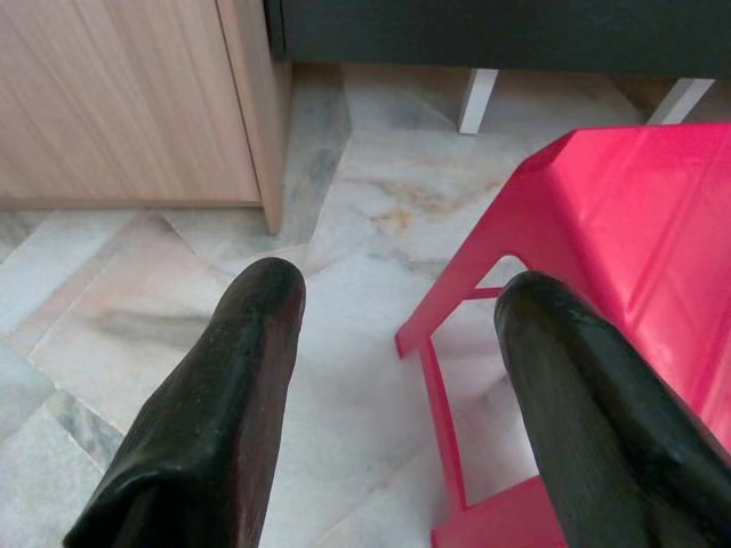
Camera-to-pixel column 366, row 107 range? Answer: Approx. 97.3 centimeters.
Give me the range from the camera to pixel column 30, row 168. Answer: Approx. 64.5 centimeters.
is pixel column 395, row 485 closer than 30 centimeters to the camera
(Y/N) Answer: N.
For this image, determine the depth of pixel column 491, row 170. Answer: Approx. 90.4 centimeters.
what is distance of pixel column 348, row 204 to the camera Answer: Approx. 84.2 centimeters.
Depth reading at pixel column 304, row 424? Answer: Approx. 64.7 centimeters.
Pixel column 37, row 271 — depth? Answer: Approx. 74.1 centimeters.
